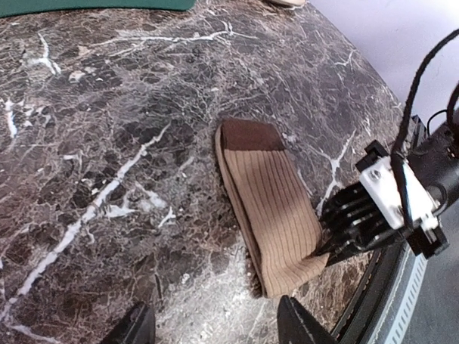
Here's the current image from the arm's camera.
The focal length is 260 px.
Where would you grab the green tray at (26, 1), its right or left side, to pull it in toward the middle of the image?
Right
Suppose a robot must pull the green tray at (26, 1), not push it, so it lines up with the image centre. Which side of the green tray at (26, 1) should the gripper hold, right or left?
Right
